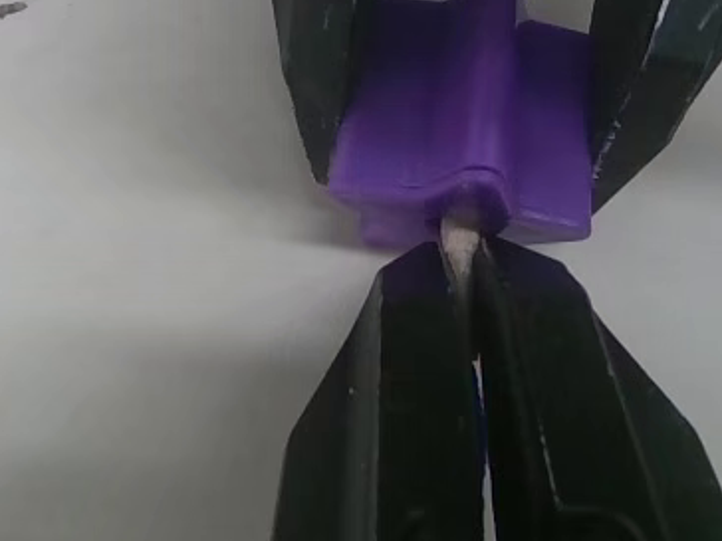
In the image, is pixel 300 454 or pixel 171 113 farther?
pixel 171 113

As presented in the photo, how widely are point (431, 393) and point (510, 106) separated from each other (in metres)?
0.038

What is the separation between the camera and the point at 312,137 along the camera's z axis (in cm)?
9.1

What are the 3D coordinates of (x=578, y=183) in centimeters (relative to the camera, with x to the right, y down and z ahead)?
(2.5, -1.0, 8.9)

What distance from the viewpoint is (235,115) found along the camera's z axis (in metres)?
0.111

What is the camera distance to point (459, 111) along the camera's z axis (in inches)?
3.41

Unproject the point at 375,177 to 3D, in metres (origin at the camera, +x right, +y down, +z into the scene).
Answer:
(0.002, -0.011, 0.088)

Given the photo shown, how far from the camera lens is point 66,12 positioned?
0.382 ft

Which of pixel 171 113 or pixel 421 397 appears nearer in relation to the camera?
pixel 421 397

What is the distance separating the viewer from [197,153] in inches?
4.31

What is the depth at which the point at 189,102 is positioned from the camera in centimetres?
11.2

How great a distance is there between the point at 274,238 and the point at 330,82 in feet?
0.090

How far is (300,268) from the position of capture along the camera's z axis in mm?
105

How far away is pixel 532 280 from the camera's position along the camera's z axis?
81 mm

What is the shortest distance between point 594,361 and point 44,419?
0.067m

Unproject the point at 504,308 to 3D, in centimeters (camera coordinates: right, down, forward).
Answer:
(1.4, 0.4, 7.6)

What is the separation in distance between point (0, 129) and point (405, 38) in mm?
60

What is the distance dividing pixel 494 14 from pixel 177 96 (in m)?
0.048

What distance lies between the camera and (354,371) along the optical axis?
7.2 centimetres
